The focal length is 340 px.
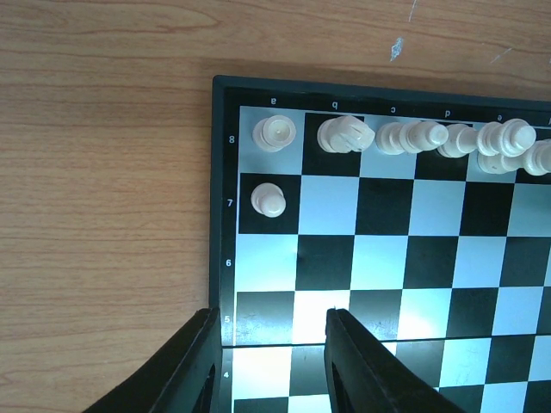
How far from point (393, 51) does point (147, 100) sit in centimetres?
13.7

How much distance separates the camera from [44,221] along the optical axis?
175 mm

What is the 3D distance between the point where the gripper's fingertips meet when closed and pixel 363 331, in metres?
0.029

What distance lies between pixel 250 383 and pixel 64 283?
117 millimetres

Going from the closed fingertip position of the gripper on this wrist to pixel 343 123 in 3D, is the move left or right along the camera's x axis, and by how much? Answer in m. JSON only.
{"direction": "right", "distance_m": 0.029}

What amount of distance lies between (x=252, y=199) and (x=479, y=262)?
0.140m

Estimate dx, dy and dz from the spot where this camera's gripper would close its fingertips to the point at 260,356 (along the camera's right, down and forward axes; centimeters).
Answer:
(-0.7, 4.8, 9.2)

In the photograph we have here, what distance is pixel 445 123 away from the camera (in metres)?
0.181

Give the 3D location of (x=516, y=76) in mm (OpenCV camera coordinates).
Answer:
(147, -79, 200)

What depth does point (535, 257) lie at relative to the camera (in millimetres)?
202

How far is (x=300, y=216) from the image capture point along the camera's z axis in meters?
0.178

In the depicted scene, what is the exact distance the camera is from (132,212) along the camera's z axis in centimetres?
18.1

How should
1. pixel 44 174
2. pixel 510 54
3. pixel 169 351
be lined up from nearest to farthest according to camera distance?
pixel 169 351 → pixel 44 174 → pixel 510 54

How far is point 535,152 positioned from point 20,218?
0.256m

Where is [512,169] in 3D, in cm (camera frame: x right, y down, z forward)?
(12.4, -2.0, 17.1)

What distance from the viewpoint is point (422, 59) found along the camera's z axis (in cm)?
19.1

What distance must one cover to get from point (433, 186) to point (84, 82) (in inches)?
7.54

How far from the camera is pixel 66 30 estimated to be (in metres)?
0.163

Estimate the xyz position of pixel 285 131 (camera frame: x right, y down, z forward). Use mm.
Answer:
(5, -32, 139)

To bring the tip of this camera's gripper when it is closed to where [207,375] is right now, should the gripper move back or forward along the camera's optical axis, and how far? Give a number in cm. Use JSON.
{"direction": "back", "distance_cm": 1.7}

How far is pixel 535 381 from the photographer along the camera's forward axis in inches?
8.53

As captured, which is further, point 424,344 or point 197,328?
point 424,344

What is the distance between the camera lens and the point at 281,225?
177 millimetres

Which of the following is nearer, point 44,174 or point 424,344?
point 44,174

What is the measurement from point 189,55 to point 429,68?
13.4cm

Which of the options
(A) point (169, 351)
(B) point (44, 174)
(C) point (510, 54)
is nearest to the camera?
(A) point (169, 351)
